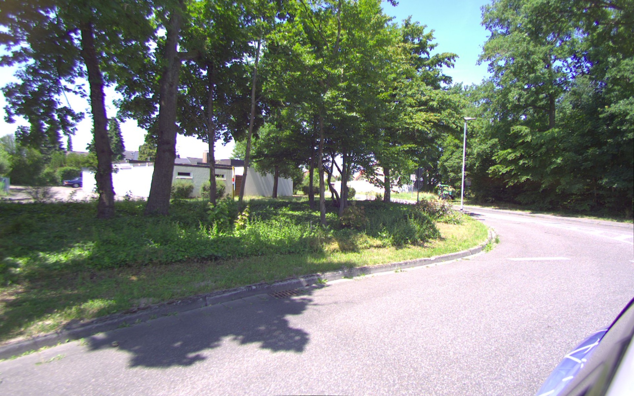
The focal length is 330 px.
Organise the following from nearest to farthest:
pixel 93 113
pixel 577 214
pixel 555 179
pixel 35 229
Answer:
pixel 35 229 < pixel 93 113 < pixel 577 214 < pixel 555 179

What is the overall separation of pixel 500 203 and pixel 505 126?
681 centimetres

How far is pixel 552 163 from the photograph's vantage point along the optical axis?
23.7 meters

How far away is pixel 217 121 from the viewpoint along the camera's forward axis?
13472mm

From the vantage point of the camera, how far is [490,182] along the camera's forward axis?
2990 centimetres

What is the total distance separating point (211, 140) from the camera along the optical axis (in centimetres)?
1304

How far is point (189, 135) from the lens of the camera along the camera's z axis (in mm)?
16125

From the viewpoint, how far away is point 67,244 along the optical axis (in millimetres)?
5927

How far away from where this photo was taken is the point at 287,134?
651 inches

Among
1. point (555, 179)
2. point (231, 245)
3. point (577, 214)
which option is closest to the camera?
point (231, 245)

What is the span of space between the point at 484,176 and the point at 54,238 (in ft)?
107

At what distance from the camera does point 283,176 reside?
27.4 meters

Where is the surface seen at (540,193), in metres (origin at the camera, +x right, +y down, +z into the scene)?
(17.37, -0.05, 25.04)

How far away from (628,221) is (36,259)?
2472 centimetres

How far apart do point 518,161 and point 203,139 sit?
2323cm

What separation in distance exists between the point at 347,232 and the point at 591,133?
2276 centimetres

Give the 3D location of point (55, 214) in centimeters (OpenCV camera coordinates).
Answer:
(-725, 54, 924)

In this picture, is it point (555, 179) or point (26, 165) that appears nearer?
point (555, 179)

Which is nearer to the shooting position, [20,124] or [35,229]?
[35,229]

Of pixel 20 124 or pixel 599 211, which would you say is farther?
pixel 599 211

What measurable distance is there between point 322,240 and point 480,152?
25531 mm

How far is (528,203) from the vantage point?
2622 cm

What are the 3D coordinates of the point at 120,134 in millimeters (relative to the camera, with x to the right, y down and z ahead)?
(-34462, -10248, 58562)
